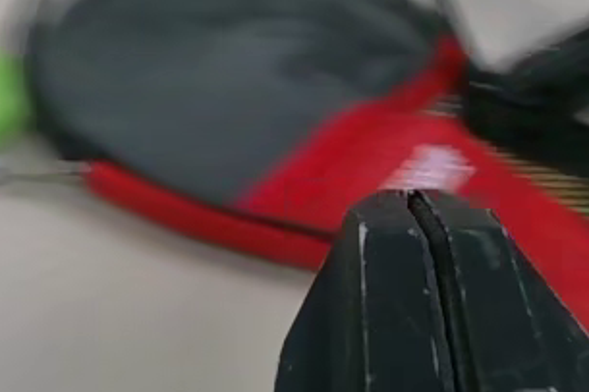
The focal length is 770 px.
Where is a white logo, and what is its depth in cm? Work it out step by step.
Location: (433, 167)
Edges: (401, 167), (474, 170)
Size in the image = √((474 − 401)² + (170 − 167)²) = 73 px
True size ≈ 2.5 cm
Distance = focal length × true size / size in the image = 770 × 2.5 / 73 = 26.4 cm
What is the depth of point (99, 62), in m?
0.298
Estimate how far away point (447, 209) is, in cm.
8.5
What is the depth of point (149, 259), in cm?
24.1
